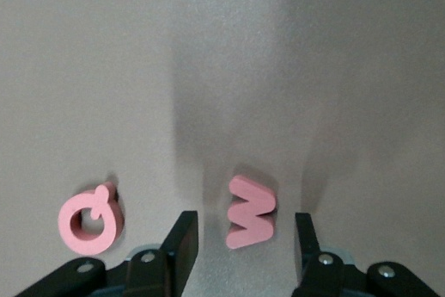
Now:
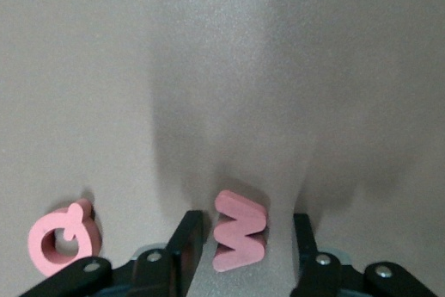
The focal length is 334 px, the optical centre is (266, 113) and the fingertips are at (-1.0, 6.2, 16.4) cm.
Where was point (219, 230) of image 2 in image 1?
[232, 210]
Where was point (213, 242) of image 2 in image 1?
[226, 222]
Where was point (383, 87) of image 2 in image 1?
[382, 82]
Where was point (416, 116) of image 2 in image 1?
[412, 110]
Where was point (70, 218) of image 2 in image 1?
[97, 198]
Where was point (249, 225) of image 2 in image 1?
[259, 206]
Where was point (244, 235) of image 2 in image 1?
[255, 215]
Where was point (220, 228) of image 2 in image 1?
[233, 209]
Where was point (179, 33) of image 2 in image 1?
[198, 32]
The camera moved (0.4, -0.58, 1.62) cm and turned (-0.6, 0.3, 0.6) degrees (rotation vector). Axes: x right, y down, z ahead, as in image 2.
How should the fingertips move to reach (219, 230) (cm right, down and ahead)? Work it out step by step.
Same point in image 1: (232, 210)
Lens distortion: small
With the camera's turn undone = (232, 210) rotated by (0.6, -0.3, -0.6) degrees = (231, 207)
Disparity in y = 207 - 230 = -23 px
Pixels from centre = 207 - 113 = 94 px
Depth = (focal length × move down - pixels from centre × move ahead) / disparity = (334 × (-0.58) - 94 × 1.62) / (-23) = (-193.72 - 152.28) / (-23) = -346 / (-23) = 15.0 cm
Right of the camera = (x - centre x) × depth / focal length = (219 - 266) × 15.0 / 334 = -2.1 cm
Down from the camera = (y - centre y) × depth / focal length = (230 - 113) × 15.0 / 334 = 5.3 cm
From the fingertips = (right, down, depth) - fingertips = (-2.1, 5.3, 15.0) - (-1.0, 6.2, 16.4) = (-1.1, -0.9, -1.4) cm
Would closing now pinch that exact spot? maybe
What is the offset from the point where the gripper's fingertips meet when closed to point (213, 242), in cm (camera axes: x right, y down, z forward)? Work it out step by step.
Same point in image 1: (226, 222)
Lens distortion: small
With the camera's turn undone = (226, 222) rotated by (0.6, -0.3, -0.6) degrees = (225, 219)
Disparity in y = 219 - 242 = -23 px
Pixels from centre = 219 - 113 = 106 px
Depth = (focal length × move down - pixels from centre × move ahead) / disparity = (334 × (-0.58) - 106 × 1.62) / (-23) = (-193.72 - 171.72) / (-23) = -365.44 / (-23) = 15.9 cm
Right of the camera = (x - centre x) × depth / focal length = (213 - 266) × 15.9 / 334 = -2.5 cm
Down from the camera = (y - centre y) × depth / focal length = (242 - 113) × 15.9 / 334 = 6.1 cm
From the fingertips = (right, down, depth) - fingertips = (-2.5, 6.1, 15.9) - (-1.0, 6.2, 16.4) = (-1.5, -0.1, -0.5) cm
Would closing now pinch that exact spot? yes
